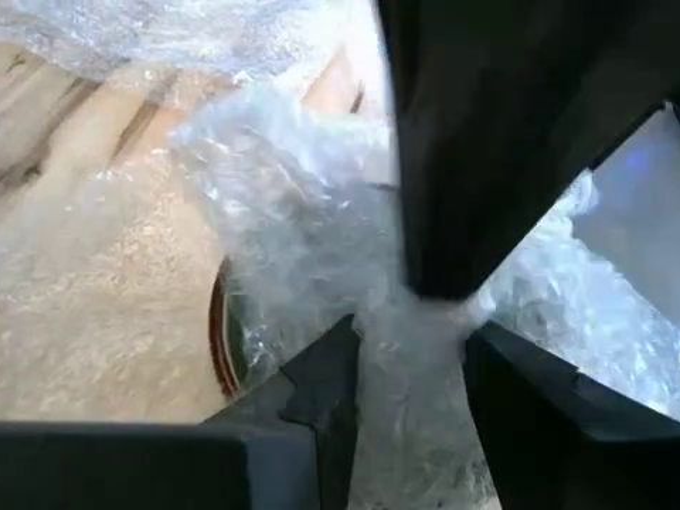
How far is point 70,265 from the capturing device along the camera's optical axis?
0.655 ft

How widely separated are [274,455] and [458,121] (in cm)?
5.9

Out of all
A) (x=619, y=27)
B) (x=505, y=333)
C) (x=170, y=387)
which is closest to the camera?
(x=619, y=27)

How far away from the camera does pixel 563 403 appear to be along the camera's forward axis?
0.062 metres

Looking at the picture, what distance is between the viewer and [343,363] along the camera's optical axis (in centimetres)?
8.1

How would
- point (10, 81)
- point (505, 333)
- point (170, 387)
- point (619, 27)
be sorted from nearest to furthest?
1. point (619, 27)
2. point (505, 333)
3. point (170, 387)
4. point (10, 81)

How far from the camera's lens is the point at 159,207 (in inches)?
8.96

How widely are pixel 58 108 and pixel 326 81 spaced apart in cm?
16.3

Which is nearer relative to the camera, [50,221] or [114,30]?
[50,221]

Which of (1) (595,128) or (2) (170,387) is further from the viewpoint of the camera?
(2) (170,387)

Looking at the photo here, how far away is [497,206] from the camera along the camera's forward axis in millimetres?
85

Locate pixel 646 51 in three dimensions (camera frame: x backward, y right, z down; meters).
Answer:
(-0.068, 0.047, -0.031)

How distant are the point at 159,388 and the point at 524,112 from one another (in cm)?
16.8

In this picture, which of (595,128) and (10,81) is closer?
(595,128)

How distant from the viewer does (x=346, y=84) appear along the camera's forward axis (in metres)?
0.324

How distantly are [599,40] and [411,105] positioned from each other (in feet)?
0.099

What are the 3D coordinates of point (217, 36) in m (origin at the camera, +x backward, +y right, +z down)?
(-0.312, -0.082, -0.147)

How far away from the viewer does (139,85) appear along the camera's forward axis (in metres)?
0.267

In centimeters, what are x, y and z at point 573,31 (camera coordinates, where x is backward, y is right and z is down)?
(-6.7, 3.5, -3.4)

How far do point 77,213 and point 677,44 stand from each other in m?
0.226

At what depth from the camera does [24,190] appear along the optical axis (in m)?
0.212

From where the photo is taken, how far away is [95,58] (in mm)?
268

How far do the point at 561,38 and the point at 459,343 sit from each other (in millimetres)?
62
